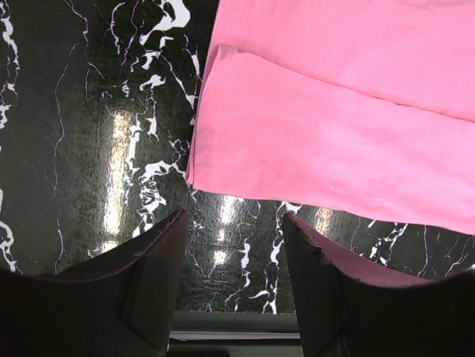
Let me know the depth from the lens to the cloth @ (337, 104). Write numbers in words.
Twenty-nine centimetres
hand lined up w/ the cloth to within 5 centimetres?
No
